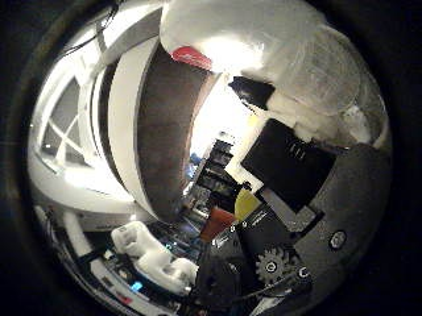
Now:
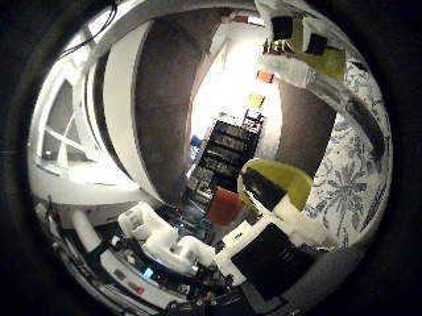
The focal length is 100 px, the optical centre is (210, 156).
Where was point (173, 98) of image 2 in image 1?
[175, 115]
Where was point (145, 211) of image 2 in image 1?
[140, 230]
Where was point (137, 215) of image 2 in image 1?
[131, 232]
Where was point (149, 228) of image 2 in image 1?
[142, 247]
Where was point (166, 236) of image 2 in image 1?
[159, 256]
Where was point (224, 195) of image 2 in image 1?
[221, 215]
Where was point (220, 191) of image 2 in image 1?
[217, 211]
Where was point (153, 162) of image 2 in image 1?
[151, 177]
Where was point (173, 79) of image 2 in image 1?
[177, 97]
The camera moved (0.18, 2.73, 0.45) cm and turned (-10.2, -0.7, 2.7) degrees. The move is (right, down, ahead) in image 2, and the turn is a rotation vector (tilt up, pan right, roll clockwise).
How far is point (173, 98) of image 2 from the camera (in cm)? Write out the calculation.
Same point in image 1: (175, 115)
Lens distortion: too large to triangulate
Estimated depth ≈ 153.9 cm
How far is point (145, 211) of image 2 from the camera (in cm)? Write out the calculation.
Same point in image 1: (140, 230)
Lens distortion: too large to triangulate
Estimated depth ≈ 37.7 cm
